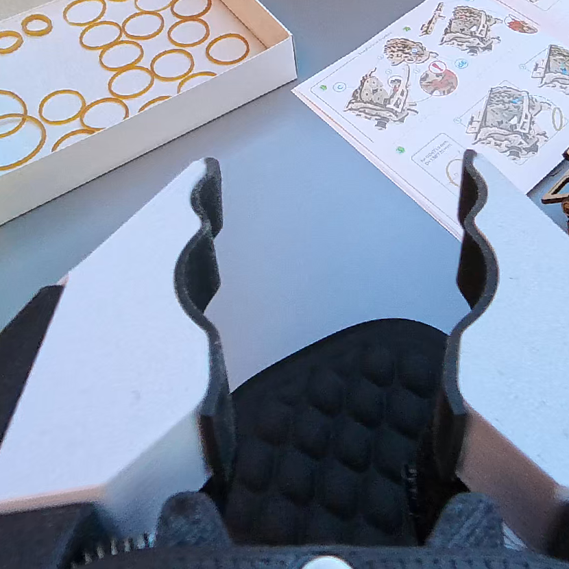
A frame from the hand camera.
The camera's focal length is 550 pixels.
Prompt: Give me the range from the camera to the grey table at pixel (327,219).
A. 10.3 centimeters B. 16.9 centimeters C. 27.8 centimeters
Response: C. 27.8 centimeters

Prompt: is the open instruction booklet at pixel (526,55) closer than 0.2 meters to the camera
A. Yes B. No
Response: B. No

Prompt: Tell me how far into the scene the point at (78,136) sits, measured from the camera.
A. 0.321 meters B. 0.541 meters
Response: A. 0.321 meters

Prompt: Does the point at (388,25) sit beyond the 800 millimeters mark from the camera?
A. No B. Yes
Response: A. No

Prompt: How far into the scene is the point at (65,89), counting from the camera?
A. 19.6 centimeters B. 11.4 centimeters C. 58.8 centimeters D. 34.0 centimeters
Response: D. 34.0 centimeters

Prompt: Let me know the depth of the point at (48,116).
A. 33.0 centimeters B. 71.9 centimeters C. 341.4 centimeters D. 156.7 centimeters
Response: A. 33.0 centimeters

